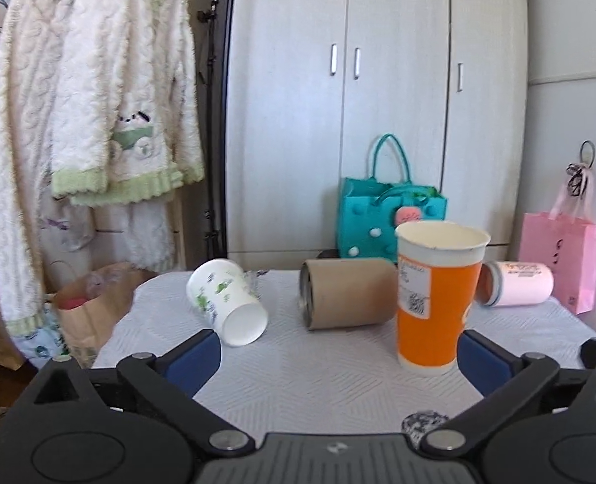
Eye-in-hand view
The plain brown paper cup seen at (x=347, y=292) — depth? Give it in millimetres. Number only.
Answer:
375
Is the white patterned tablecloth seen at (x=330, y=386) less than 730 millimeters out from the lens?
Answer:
Yes.
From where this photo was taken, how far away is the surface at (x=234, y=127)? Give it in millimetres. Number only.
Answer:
1036
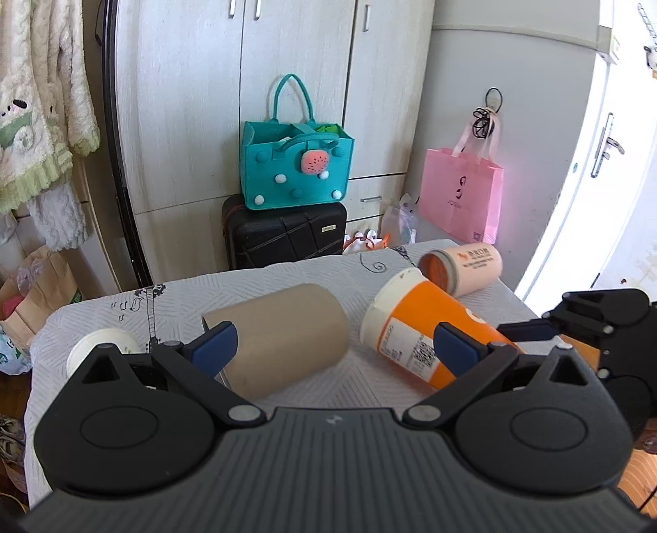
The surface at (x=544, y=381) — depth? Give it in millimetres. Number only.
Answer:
63
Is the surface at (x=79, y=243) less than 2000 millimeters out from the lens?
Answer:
Yes.
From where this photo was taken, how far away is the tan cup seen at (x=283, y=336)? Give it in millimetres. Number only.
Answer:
206
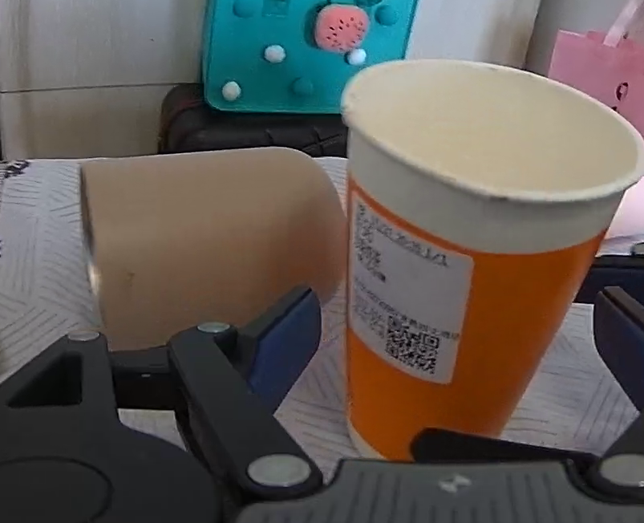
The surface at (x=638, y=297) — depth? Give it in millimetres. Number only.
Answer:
187
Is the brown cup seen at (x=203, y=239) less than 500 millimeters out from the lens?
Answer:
Yes.
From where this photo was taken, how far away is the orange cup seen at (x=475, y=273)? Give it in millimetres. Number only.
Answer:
134
